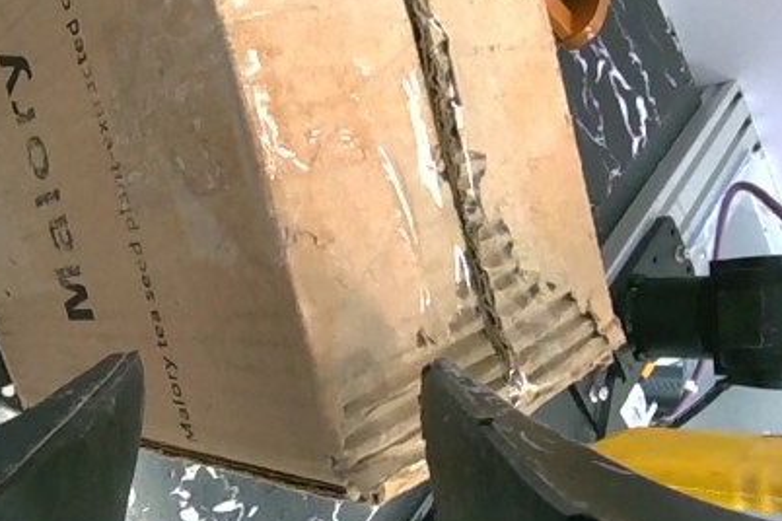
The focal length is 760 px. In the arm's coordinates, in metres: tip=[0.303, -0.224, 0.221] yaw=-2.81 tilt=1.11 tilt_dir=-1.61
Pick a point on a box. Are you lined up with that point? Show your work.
Box: at (249, 162)
Spot straight below the gripper: (273, 373)
Offset right in the image ≈ -0.011 m
Offset up in the image ≈ 0.040 m
Image right, in the arm's axes = (cos(yaw), sin(yaw)) = (cos(-2.81), sin(-2.81)) = (-0.946, -0.326)
Image up, in the arm's axes = (-sin(yaw), cos(yaw)) = (0.326, -0.946)
Move = offset right * image right + offset up * image up = -0.011 * (-0.946, -0.326) + 0.040 * (0.326, -0.946) = (0.023, -0.034) m
New position = tip + move = (0.303, -0.224) + (0.023, -0.034) = (0.326, -0.258) m
Length of the move = sqrt(0.023^2 + (-0.034)^2) = 0.041 m
Lined up (within 0.02 m)? 0.041 >= 0.02, so no
